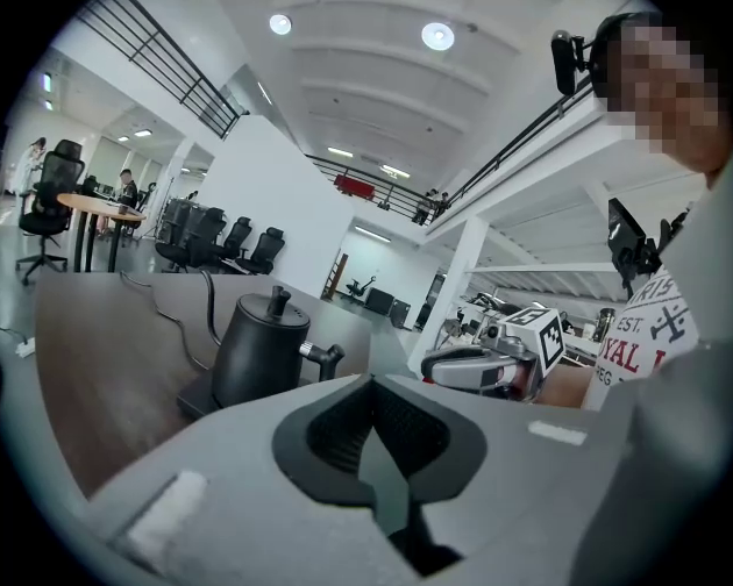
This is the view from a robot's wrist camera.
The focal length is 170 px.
Of the spot at pixel (460, 224) and the spot at pixel (318, 295), which lies nearer to the camera? Answer in a sentence. Of the spot at pixel (318, 295) and the spot at pixel (460, 224), the one nearer the lens is the spot at pixel (460, 224).
How far do you reckon the spot at pixel (240, 185) is from the spot at pixel (412, 211)? Answer in a sentence. The 3D distance between the spot at pixel (240, 185) and the spot at pixel (412, 211) comes to 14.2ft.
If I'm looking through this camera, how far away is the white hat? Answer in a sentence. This photo doesn't show any white hat.
